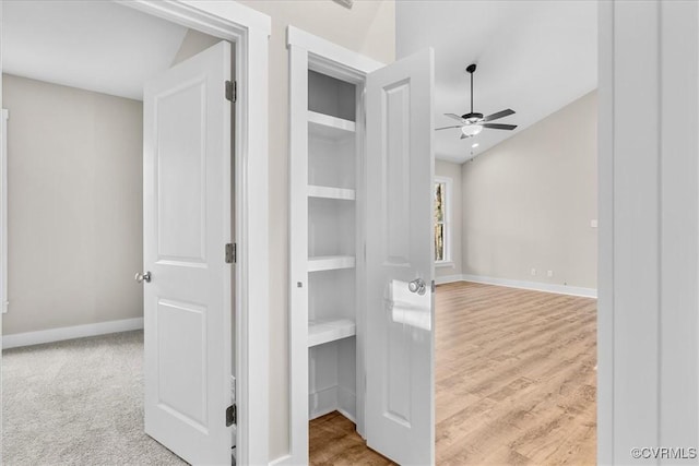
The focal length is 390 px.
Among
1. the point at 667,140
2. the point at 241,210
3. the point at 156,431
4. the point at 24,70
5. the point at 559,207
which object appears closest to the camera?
the point at 667,140

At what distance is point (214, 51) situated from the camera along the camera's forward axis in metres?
1.83

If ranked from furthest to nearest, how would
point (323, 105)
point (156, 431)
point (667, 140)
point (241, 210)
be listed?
1. point (323, 105)
2. point (156, 431)
3. point (241, 210)
4. point (667, 140)

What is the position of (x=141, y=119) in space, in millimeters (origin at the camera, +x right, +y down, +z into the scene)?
(-2413, -1317, 4570)

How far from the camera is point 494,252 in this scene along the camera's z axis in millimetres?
8000

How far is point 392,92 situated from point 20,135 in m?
3.89

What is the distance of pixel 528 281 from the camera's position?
7504mm

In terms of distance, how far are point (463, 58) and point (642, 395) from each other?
519cm

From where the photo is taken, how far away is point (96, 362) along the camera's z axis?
3412 millimetres

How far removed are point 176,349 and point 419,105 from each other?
1713 millimetres

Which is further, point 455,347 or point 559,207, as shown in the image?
point 559,207

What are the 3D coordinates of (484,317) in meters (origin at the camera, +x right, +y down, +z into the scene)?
(1.75, 1.09, 5.11)

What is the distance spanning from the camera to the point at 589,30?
4.77 metres

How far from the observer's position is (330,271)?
2514 millimetres

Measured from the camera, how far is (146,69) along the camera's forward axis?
12.2 feet

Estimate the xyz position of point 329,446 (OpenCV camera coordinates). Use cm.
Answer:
(-11, 116, 213)

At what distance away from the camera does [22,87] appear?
386 cm

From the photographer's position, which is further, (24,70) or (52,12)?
(24,70)

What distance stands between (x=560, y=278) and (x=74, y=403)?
7.13 meters

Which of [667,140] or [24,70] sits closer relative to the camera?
[667,140]

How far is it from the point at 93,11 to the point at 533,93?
19.1 ft

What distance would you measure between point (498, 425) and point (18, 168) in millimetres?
4692

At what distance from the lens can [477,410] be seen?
8.16ft
